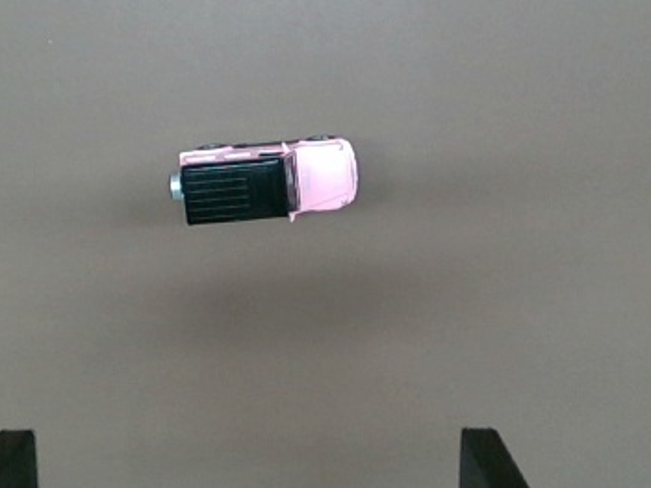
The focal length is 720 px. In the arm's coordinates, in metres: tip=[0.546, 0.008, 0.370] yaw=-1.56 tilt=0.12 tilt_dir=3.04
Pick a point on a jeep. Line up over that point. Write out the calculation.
Jeep: at (264, 182)
Where the gripper would land: (286, 159)
Gap right in the image ~ -0.015 m
Gap up in the image ~ -0.014 m
Image right, in the arm's axes = (cos(yaw), sin(yaw)) = (cos(-1.56), sin(-1.56)) = (0.011, -1.000)
Image up, in the arm's axes = (-sin(yaw), cos(yaw)) = (1.000, 0.011)
Move = gap right * image right + gap up * image up = -0.015 * (0.011, -1.000) + (-0.014) * (1.000, 0.011) = (-0.014, 0.015) m
Target = tip + move = (0.546, 0.008) + (-0.014, 0.015) = (0.532, 0.023) m
Distance to move = sqrt((-0.014)**2 + 0.015**2) = 0.021 m
Lined up before the move (within 0.02 m)? 0.021 >= 0.02, so no
